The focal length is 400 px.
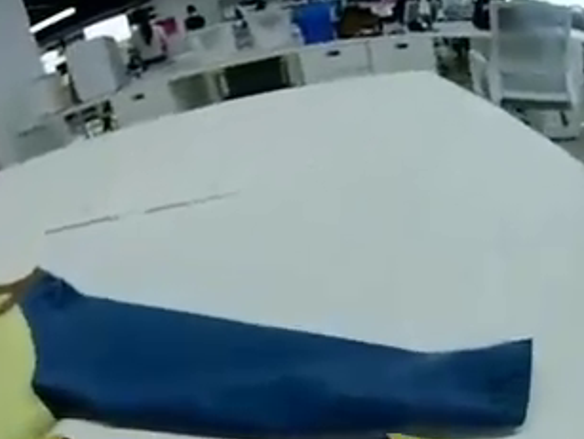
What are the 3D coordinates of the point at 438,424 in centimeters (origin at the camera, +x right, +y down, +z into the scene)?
(7.9, 10.0, 17.7)

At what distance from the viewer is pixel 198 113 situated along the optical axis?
0.954 meters

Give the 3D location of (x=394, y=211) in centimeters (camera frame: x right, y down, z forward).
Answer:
(9.8, -0.9, 37.7)

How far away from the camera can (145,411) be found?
0.207m

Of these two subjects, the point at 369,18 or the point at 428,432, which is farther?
the point at 369,18

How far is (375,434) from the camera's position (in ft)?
0.594

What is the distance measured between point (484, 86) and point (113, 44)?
2202mm

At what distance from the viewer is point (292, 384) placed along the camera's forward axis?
0.207m

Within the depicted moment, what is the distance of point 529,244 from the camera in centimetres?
29.6

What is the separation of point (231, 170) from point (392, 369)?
0.399 m

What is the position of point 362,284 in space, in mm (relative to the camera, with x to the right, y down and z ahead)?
(53, 47, 293)

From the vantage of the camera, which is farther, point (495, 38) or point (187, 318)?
point (495, 38)

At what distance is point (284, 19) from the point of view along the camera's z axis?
220.1 cm

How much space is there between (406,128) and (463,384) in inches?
18.27

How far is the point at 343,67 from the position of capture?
216.7 cm

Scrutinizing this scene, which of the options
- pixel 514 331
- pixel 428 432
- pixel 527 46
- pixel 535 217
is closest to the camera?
pixel 428 432

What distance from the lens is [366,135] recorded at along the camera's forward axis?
1.907 ft

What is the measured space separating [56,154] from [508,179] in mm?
1067

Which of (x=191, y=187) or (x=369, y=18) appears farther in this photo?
(x=369, y=18)

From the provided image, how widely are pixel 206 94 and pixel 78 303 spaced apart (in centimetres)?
269.2

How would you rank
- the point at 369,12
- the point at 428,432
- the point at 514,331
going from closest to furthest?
the point at 428,432, the point at 514,331, the point at 369,12

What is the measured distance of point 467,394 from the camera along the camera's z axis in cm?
18.3

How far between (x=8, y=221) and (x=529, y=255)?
757 mm
